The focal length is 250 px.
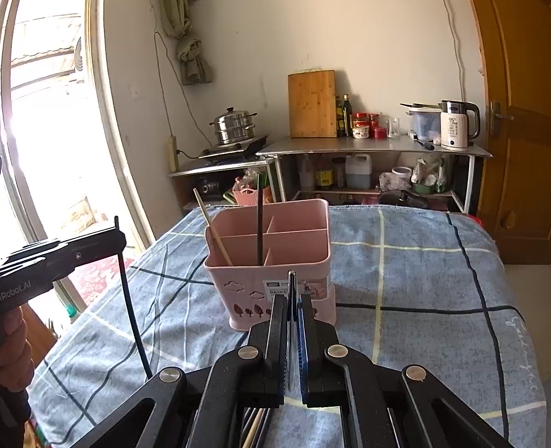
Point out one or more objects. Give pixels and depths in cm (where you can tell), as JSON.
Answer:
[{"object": "black chopstick", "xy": [131, 312]}, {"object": "wooden chopstick", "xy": [211, 229], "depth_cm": 30.8}, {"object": "thin metal chopstick", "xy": [292, 282], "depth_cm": 13.7}, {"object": "window", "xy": [45, 108]}, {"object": "pink divided basket", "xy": [246, 269], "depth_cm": 26.9}]

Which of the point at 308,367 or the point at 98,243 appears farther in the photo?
the point at 98,243

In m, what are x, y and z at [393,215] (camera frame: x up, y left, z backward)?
(0.021, -0.259, -0.510)

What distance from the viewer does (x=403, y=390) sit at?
0.06 metres

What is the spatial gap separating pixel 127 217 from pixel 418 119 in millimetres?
1812

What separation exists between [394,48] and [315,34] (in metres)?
0.50

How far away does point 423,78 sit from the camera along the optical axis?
3.726ft

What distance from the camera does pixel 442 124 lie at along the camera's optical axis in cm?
93.2

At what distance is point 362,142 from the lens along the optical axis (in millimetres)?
1239

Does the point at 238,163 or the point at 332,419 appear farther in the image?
the point at 238,163

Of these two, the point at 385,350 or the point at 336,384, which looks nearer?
the point at 336,384

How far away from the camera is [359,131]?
4.314 feet

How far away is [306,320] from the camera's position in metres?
0.10

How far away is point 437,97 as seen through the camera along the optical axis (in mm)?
1150

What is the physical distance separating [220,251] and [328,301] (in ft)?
0.48

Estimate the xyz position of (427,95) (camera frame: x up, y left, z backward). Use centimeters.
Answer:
(80.2, -90.0, -117.4)

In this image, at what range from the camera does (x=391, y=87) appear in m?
1.25

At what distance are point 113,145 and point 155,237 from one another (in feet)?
2.09
